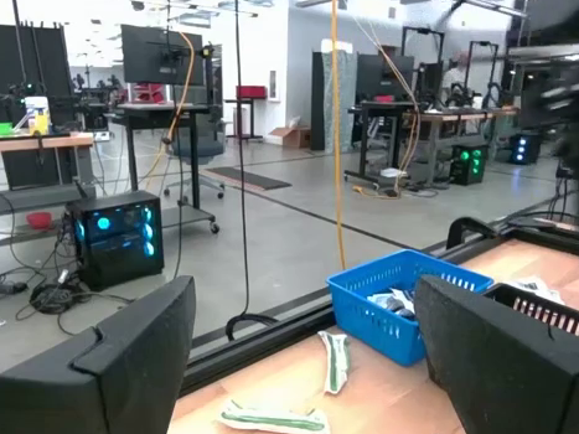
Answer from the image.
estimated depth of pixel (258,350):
0.38 meters.
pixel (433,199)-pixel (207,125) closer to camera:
Pixel (207,125).
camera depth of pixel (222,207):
2.97 meters.
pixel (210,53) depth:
2.21 meters.
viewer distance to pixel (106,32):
3.74 meters.
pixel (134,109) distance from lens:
2.15 meters.
